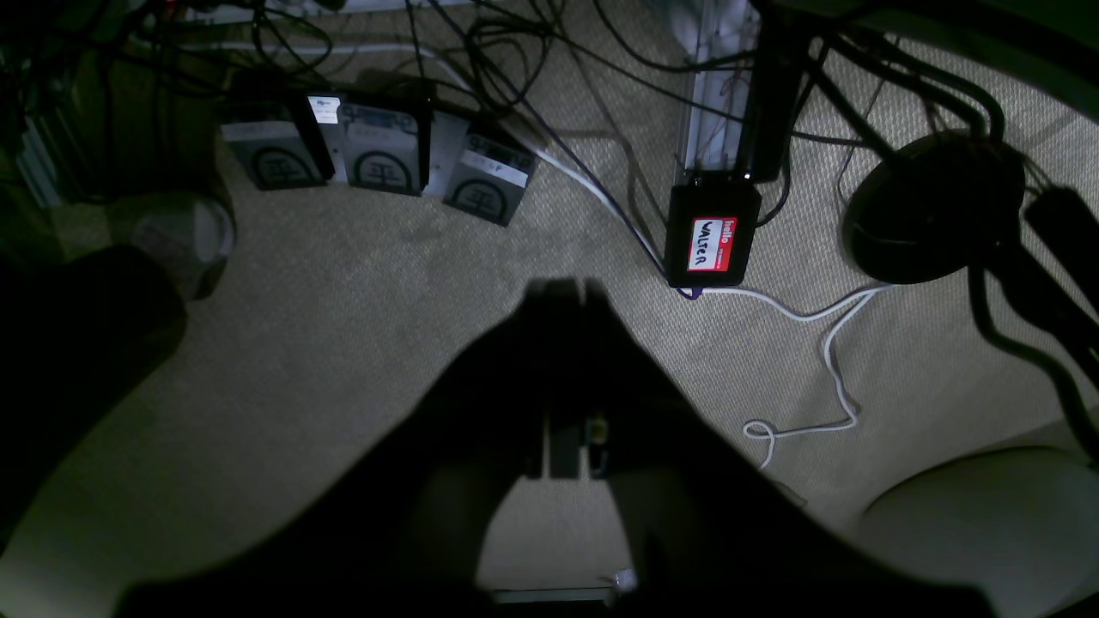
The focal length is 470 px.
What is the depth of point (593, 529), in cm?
113.7
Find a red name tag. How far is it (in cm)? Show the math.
Location: (711, 241)
Edge pixels: (708, 271), (716, 217)
Span in pixels = √((716 − 708)² + (271 − 217)²) = 55 px
Real span ≈ 7.0 cm
Depth = focal length × real span / span in pixels = 470 × 7.0 / 55 = 59.8 cm
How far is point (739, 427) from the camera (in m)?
0.986
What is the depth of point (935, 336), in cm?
84.0
